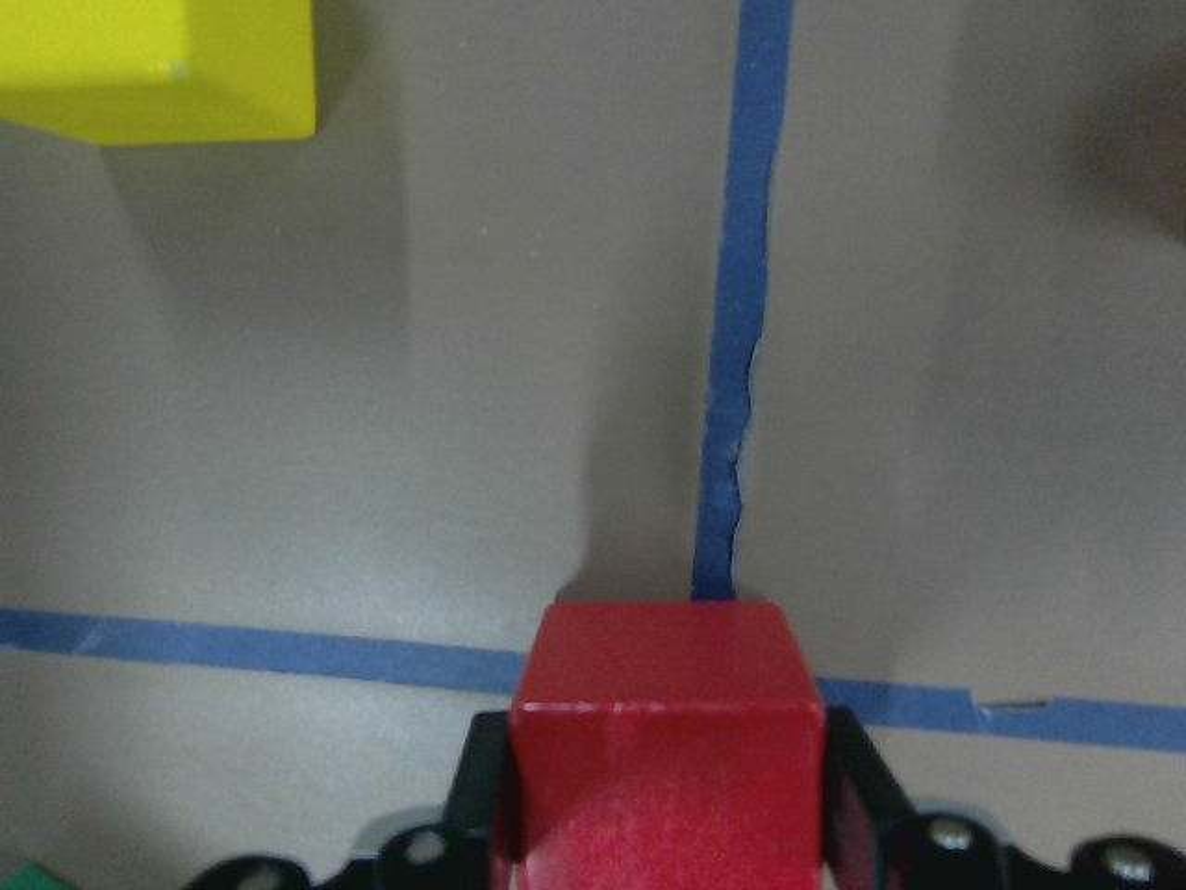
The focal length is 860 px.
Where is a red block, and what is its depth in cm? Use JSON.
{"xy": [669, 718], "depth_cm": 13.2}
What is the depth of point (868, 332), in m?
0.17
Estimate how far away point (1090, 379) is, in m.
0.17
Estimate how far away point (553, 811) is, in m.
0.13
